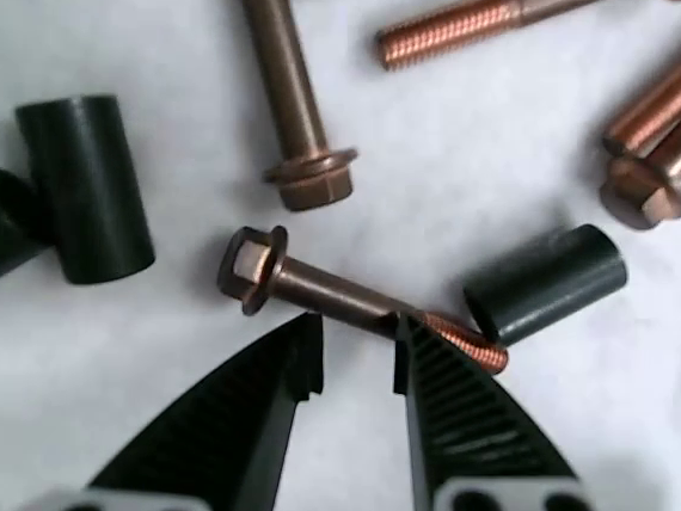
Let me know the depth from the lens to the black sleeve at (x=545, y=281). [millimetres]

It's roughly 123 mm from the lens.

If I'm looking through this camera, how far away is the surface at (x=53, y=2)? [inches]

Close to 4.2 in.

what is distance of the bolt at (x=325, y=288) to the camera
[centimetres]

The depth is 12.2 cm.

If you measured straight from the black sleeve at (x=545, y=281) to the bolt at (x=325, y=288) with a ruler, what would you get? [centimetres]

About 5.0 cm apart.

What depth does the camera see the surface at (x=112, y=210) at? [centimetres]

It's roughly 10.4 cm from the lens.

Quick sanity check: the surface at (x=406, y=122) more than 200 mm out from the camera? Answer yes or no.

No

